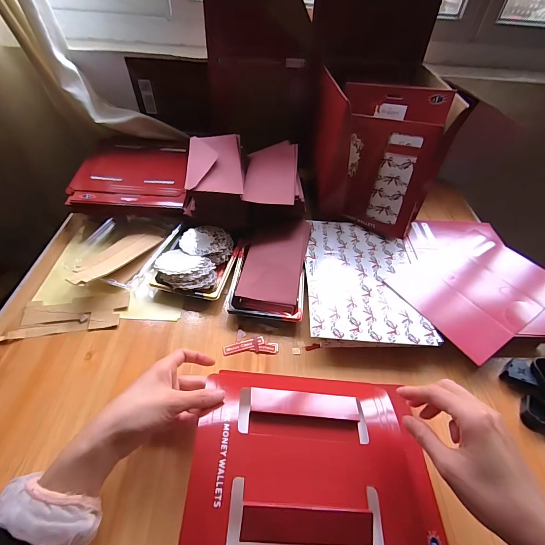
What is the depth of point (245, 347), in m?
0.465
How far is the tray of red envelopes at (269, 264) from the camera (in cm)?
55.0
